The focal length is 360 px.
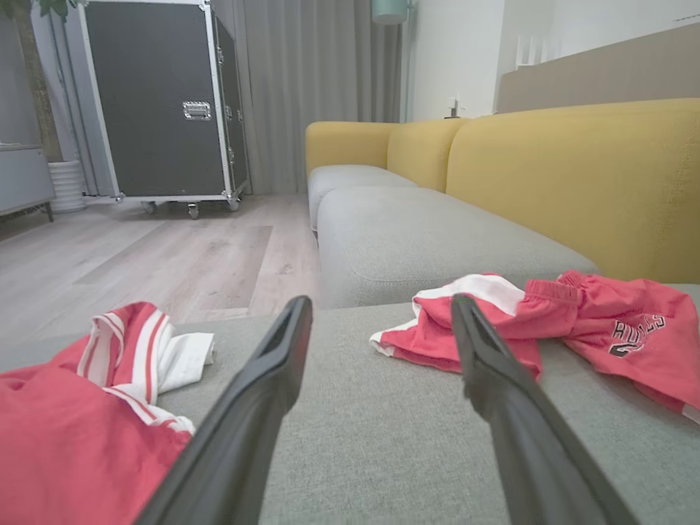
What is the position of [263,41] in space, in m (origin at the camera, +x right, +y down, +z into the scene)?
(-0.735, -1.903, 3.177)

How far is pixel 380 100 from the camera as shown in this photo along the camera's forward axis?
135.49 inches

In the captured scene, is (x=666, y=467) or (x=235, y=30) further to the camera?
(x=235, y=30)

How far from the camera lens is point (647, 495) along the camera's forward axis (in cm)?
18.5

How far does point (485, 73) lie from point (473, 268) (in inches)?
63.07

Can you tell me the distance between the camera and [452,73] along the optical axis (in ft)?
7.342

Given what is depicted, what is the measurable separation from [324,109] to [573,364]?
3.475 metres

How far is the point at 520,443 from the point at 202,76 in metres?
2.617

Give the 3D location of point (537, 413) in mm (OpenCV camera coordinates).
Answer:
(36, 29, 64)

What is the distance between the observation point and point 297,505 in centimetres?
19.6

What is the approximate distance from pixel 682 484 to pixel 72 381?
1.300 feet

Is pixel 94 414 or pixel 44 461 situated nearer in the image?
pixel 44 461

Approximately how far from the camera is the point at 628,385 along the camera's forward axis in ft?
0.892

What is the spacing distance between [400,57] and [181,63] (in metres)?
2.007

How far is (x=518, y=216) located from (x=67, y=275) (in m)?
1.785

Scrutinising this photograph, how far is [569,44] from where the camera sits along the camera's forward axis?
1.568 m

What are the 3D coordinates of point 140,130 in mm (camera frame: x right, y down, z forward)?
(-1267, -802, 2274)

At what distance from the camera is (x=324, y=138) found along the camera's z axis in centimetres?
268.0

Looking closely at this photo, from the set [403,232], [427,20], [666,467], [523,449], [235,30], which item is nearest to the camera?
[523,449]

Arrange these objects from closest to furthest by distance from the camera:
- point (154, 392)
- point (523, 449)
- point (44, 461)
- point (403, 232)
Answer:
1. point (523, 449)
2. point (44, 461)
3. point (154, 392)
4. point (403, 232)

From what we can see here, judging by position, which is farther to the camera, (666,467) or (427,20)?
(427,20)

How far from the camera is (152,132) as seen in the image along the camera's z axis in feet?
7.506

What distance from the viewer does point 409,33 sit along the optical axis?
10.150 feet
